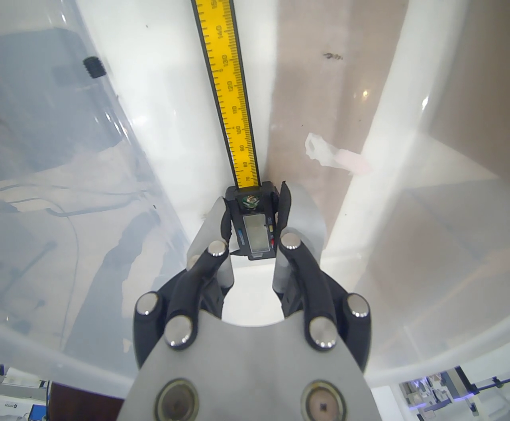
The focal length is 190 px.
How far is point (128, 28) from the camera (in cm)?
7.3
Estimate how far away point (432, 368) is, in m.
0.116
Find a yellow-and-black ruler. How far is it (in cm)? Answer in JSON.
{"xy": [215, 16], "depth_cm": 6.7}
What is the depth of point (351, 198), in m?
0.141
